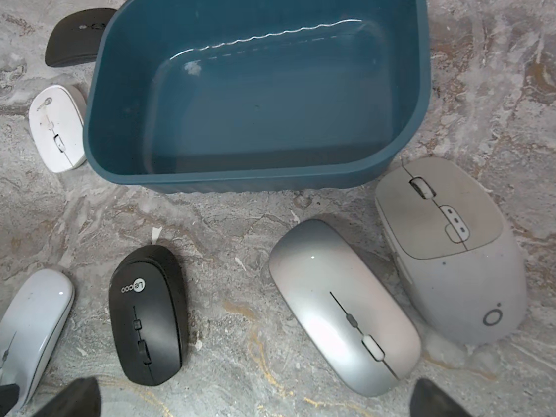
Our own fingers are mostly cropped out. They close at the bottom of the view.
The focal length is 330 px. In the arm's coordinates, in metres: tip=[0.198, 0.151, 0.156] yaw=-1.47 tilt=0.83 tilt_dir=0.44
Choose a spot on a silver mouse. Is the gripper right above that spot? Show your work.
Silver mouse: at (343, 310)
Spot straight below the gripper: (324, 353)
Gap right in the image ≈ 0.013 m
Gap up in the image ≈ 0.024 m
Image right, in the arm's axes = (cos(yaw), sin(yaw)) = (cos(-1.47), sin(-1.47)) = (0.101, -0.995)
Image up, in the arm's axes = (-sin(yaw), cos(yaw)) = (0.995, 0.101)
Move = gap right × image right + gap up × image up = 0.013 × (0.101, -0.995) + 0.024 × (0.995, 0.101) = (0.025, -0.011) m
New position = tip + move = (0.198, 0.151) + (0.025, -0.011) = (0.223, 0.140) m
Length of the move = √(0.025² + (-0.011)²) = 0.027 m
Lined up (within 0.02 m)? 0.027 ≥ 0.02, so no
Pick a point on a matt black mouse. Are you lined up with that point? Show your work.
Matt black mouse: at (148, 315)
Spot straight below the gripper: (324, 353)
Gap right in the image ≈ -0.129 m
Gap up in the image ≈ 0.020 m
Image right, in the arm's axes = (cos(yaw), sin(yaw)) = (cos(-1.47), sin(-1.47)) = (0.101, -0.995)
Image up, in the arm's axes = (-sin(yaw), cos(yaw)) = (0.995, 0.101)
Move = gap right × image right + gap up × image up = -0.129 × (0.101, -0.995) + 0.020 × (0.995, 0.101) = (0.007, 0.130) m
New position = tip + move = (0.198, 0.151) + (0.007, 0.130) = (0.205, 0.281) m
Length of the move = √(0.007² + 0.130²) = 0.130 m
Lined up (within 0.02 m)? 0.130 ≥ 0.02, so no
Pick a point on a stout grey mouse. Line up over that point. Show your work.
Stout grey mouse: at (452, 248)
Spot straight below the gripper: (324, 353)
Gap right in the image ≈ 0.077 m
Gap up in the image ≈ 0.056 m
Image right, in the arm's axes = (cos(yaw), sin(yaw)) = (cos(-1.47), sin(-1.47)) = (0.101, -0.995)
Image up, in the arm's axes = (-sin(yaw), cos(yaw)) = (0.995, 0.101)
Move = gap right × image right + gap up × image up = 0.077 × (0.101, -0.995) + 0.056 × (0.995, 0.101) = (0.063, -0.071) m
New position = tip + move = (0.198, 0.151) + (0.063, -0.071) = (0.261, 0.080) m
Length of the move = √(0.063² + (-0.071)²) = 0.095 m
Already lined up (within 0.02 m)? 0.095 ≥ 0.02, so no
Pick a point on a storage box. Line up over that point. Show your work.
Storage box: at (239, 182)
Spot straight below the gripper: (324, 353)
Gap right in the image ≈ -0.047 m
Gap up in the image ≈ 0.102 m
Image right, in the arm's axes = (cos(yaw), sin(yaw)) = (cos(-1.47), sin(-1.47)) = (0.101, -0.995)
Image up, in the arm's axes = (-sin(yaw), cos(yaw)) = (0.995, 0.101)
Move = gap right × image right + gap up × image up = -0.047 × (0.101, -0.995) + 0.102 × (0.995, 0.101) = (0.097, 0.057) m
New position = tip + move = (0.198, 0.151) + (0.097, 0.057) = (0.295, 0.208) m
Length of the move = √(0.097² + 0.057²) = 0.113 m
Already lined up (within 0.02 m)? 0.113 ≥ 0.02, so no
